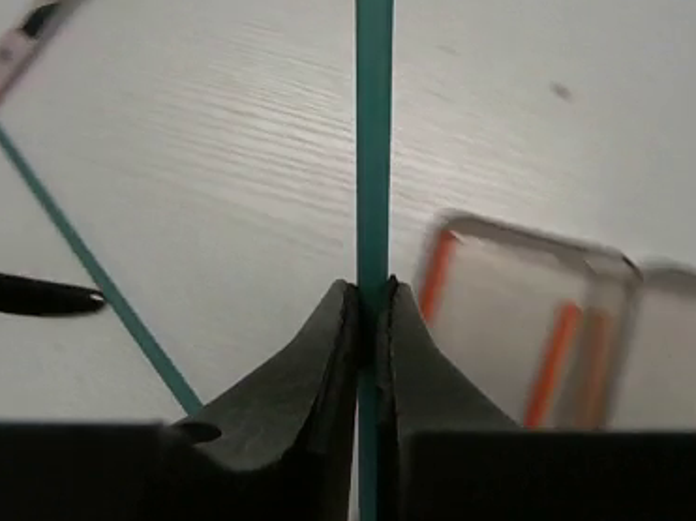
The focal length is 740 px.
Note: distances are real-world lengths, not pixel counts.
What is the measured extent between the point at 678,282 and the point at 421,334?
0.829 ft

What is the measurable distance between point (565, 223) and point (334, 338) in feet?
0.79

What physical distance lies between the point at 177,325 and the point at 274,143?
0.09m

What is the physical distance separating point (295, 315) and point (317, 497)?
10.05 inches

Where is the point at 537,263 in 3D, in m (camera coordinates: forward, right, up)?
(0.329, 0.086, -0.001)

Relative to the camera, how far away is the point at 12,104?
13.56 inches

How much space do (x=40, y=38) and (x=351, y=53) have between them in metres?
0.14

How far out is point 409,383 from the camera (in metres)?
0.09

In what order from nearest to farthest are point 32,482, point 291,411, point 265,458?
point 32,482 → point 265,458 → point 291,411

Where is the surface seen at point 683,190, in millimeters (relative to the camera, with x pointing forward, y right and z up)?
(325, 154, 32)

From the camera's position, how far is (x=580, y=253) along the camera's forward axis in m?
0.33

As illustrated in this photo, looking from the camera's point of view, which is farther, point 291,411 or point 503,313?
point 503,313

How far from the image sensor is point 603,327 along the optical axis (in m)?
0.33

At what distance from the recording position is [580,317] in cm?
32.8

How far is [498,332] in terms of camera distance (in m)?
0.33

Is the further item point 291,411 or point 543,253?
point 543,253

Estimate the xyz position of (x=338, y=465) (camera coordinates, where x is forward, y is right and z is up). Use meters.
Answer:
(0.104, -0.001, -0.028)

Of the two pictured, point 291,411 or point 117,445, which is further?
point 291,411

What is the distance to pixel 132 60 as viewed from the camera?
1.117 ft

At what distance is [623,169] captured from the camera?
0.33m

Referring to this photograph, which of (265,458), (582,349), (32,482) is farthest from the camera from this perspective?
(582,349)

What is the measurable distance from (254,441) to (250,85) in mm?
283

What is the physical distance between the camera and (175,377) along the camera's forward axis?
34.0cm
